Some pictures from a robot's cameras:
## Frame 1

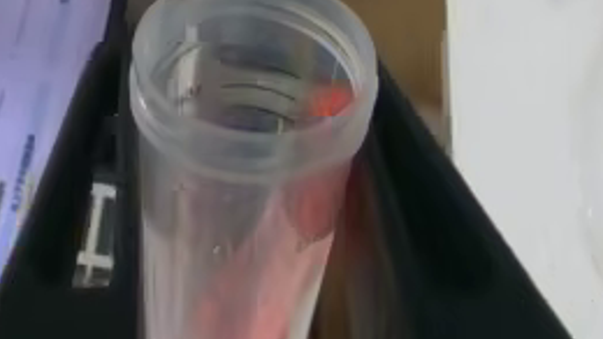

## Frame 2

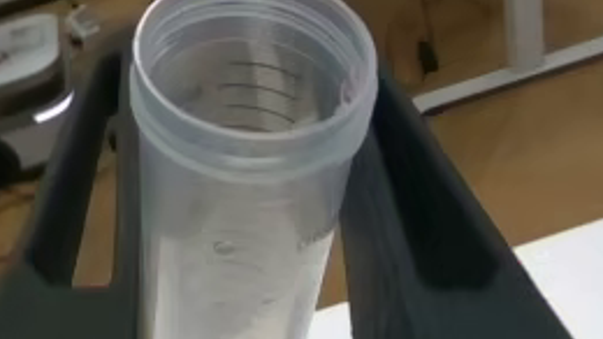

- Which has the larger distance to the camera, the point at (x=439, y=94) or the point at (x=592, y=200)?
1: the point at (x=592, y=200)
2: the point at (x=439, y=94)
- 2
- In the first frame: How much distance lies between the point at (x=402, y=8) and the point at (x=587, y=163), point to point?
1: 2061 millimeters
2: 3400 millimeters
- 1
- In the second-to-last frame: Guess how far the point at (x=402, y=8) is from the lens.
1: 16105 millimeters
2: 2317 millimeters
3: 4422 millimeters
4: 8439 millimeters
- 2
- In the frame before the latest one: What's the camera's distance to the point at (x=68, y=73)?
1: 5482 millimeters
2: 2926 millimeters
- 2
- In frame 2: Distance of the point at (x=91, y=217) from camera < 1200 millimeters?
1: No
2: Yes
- 1
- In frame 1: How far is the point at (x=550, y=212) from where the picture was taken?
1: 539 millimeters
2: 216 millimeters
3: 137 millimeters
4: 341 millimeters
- 4
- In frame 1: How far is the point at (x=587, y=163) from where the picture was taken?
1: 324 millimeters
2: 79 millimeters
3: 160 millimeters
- 1
